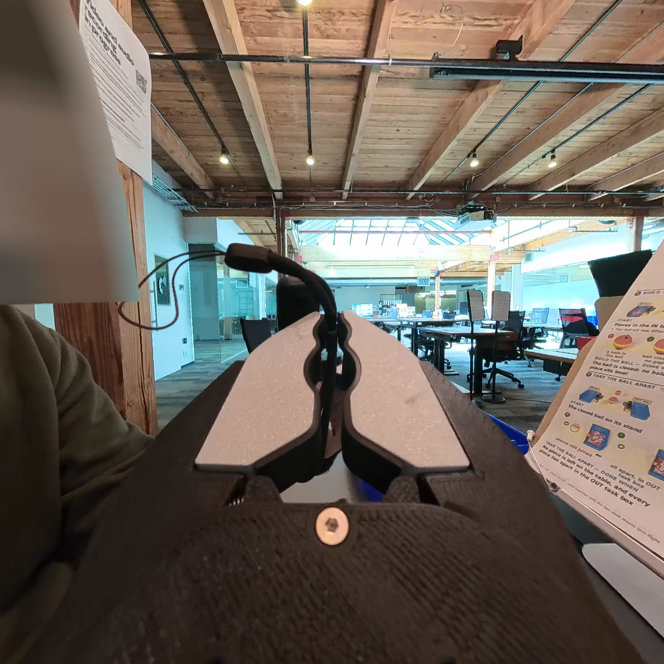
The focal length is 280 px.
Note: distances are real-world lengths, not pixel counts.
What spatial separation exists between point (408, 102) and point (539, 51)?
1.240 m

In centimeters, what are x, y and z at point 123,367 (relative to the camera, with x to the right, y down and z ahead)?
(-60.9, 10.2, 81.3)

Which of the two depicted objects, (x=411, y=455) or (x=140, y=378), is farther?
(x=140, y=378)

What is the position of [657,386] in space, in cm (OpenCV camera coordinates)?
(35.4, 5.9, 30.3)

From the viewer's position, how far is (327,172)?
4751mm

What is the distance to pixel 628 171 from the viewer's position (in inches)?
189.32

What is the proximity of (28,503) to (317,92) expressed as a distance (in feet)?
13.159

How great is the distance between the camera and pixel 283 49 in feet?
8.460

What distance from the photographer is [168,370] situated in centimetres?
465.7

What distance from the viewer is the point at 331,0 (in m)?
2.194

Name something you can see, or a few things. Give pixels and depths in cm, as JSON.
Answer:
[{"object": "strap", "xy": [248, 257], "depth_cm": 11.1}]

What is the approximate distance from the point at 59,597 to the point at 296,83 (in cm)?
398.0

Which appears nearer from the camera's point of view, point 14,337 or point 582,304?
point 14,337

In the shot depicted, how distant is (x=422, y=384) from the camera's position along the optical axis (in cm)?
8.6

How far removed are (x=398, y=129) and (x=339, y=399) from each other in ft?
14.944

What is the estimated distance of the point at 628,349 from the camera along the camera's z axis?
347 millimetres

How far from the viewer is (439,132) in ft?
12.505

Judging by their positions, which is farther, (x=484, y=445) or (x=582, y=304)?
(x=582, y=304)
